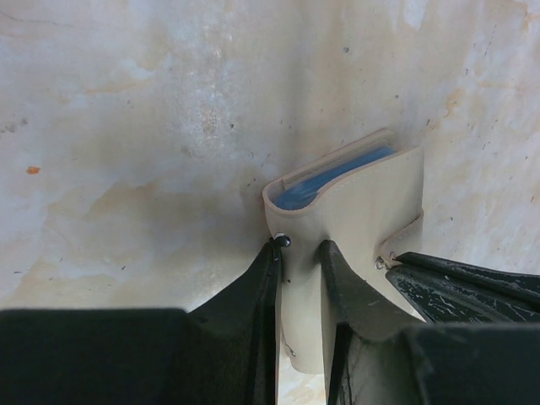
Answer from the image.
What's the approach distance from the fingertips to the beige card holder at 364,214? Roughly is fine.
13 millimetres
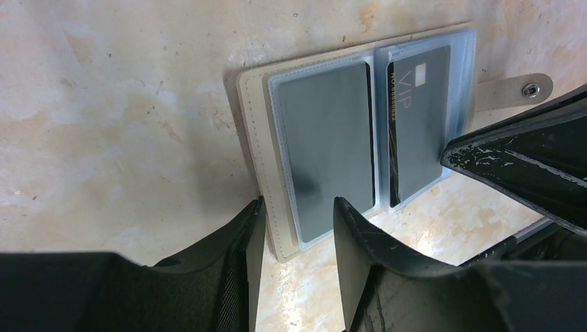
What's the approach distance from the fingertips to the grey credit card at 417,72? Roughly is fine.
65 millimetres
